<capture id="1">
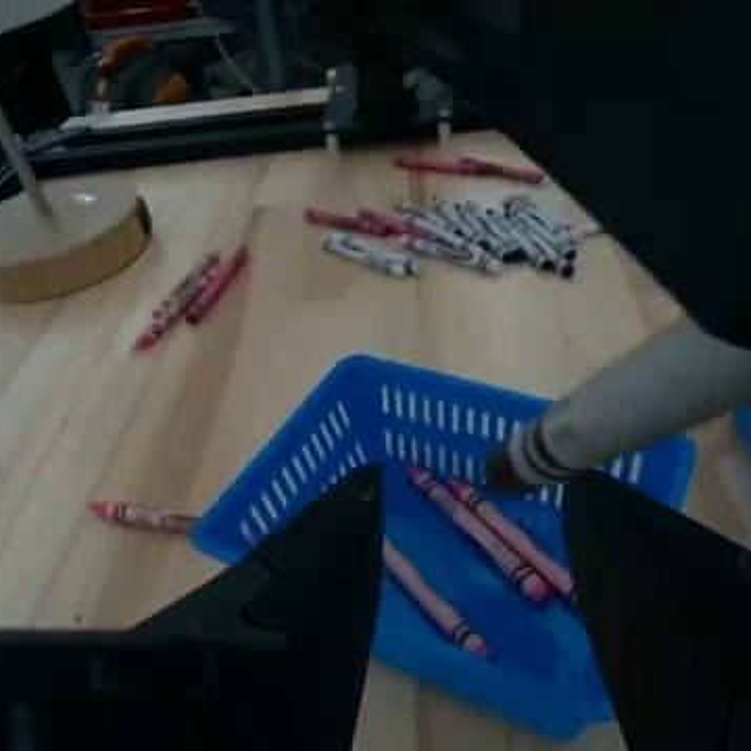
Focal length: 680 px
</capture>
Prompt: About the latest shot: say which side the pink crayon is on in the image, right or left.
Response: right

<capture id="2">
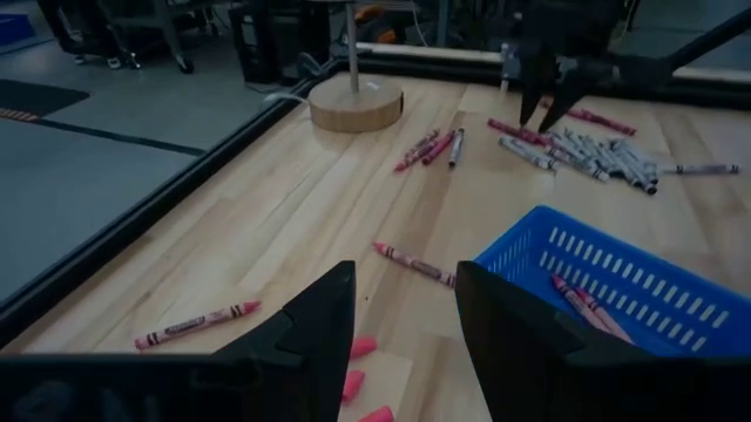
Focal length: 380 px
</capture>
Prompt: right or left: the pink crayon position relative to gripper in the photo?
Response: left

